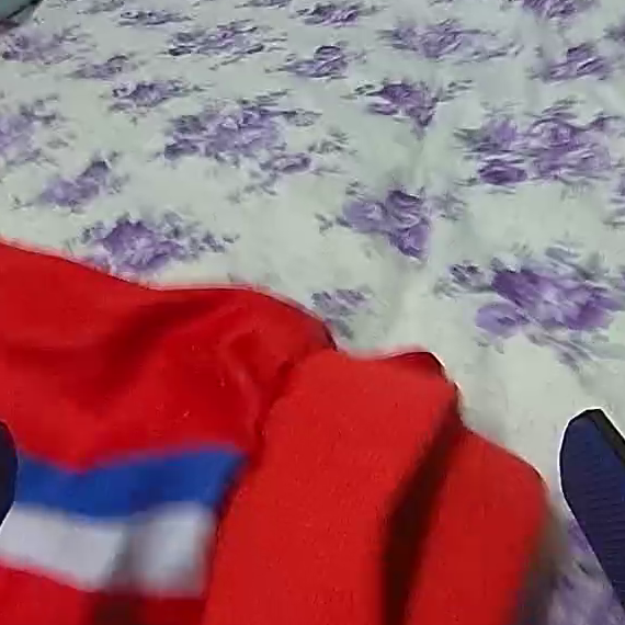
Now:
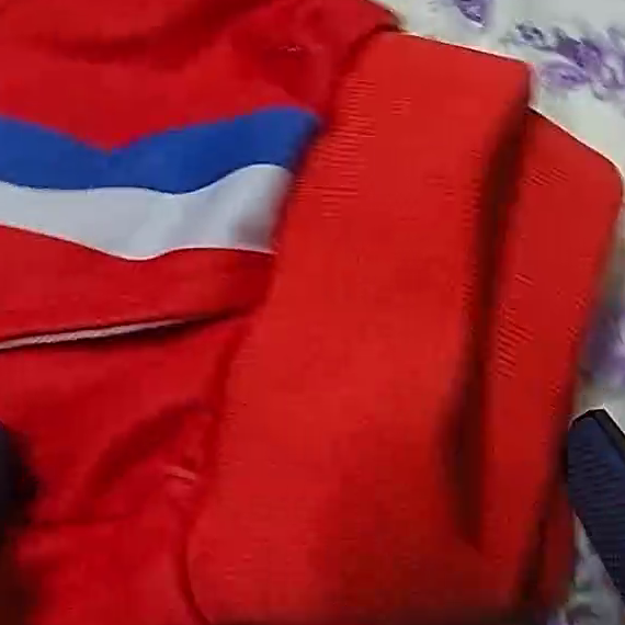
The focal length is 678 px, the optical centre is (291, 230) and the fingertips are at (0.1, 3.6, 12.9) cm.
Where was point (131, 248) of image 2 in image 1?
[72, 579]
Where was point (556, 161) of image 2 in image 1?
[475, 480]
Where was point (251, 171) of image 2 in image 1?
[182, 512]
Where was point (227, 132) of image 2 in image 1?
[160, 465]
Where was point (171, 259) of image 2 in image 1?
[108, 599]
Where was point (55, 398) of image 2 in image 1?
out of view
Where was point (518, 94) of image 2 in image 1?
[437, 421]
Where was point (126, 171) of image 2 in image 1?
[66, 495]
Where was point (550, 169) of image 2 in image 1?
[469, 489]
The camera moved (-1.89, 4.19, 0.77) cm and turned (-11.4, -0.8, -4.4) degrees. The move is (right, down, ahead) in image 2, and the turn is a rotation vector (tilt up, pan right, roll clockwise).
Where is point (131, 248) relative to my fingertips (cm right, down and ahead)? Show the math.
Match in image 1: (72, 579)
Lens distortion: too large to triangulate
Depth by eye ≈ 12.9 cm
Right of the camera = (x - centre x) * depth / focal length = (131 - 291) * 12.9 / 678 = -3.0 cm
Down from the camera = (y - centre y) * depth / focal length = (248 - 230) * 12.9 / 678 = 0.3 cm
Offset = (right, down, depth) - fingertips = (-3.0, 0.3, 12.9) - (0.1, 3.6, 12.9) = (-3.1, -3.3, 0.0) cm
Would the fingertips close on that exact spot? no
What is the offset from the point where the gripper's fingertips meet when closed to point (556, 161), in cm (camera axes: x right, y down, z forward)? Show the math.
Match in image 1: (475, 480)
Lens distortion: too large to triangulate
Depth by eye ≈ 12.9 cm
Right of the camera ≈ 5.3 cm
Down from the camera ≈ -1.4 cm
Offset = (right, down, depth) - fingertips = (5.3, -1.4, 12.9) - (0.1, 3.6, 12.9) = (5.2, -5.0, 0.0) cm
Would the fingertips close on that exact spot? no
